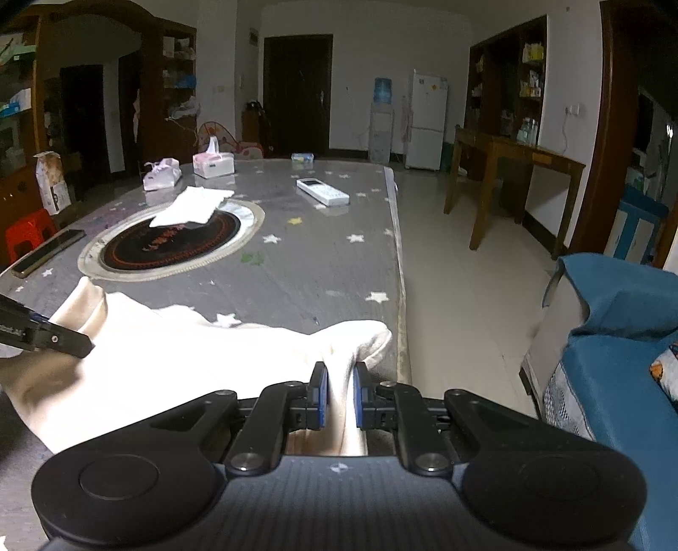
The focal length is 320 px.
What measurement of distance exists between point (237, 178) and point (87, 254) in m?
0.43

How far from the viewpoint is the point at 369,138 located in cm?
430.9

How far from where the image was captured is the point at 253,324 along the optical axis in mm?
267

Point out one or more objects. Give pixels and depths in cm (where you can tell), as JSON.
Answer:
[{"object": "blue sofa", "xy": [615, 339]}, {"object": "garment", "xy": [178, 360], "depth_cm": 18.3}, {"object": "wooden desk", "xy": [510, 153], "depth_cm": 160.9}]

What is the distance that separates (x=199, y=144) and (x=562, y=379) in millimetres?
4441

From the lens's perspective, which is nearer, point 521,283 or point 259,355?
point 259,355

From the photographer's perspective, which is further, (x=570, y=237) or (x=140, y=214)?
(x=570, y=237)

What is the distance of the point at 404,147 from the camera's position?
13.797 ft

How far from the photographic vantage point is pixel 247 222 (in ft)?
1.55

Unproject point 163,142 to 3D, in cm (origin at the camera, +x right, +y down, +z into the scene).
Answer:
(-213.2, -184.3, 309.4)

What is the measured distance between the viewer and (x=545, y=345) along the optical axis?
89.2 centimetres

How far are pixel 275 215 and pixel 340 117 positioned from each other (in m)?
4.50

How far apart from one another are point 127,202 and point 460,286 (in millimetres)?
1567

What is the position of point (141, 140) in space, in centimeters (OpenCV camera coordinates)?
(-243.2, -188.9, 298.8)

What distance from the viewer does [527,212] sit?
8.009 ft

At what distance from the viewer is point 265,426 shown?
0.07 meters

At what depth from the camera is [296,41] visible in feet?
11.78

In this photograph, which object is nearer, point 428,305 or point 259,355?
point 259,355
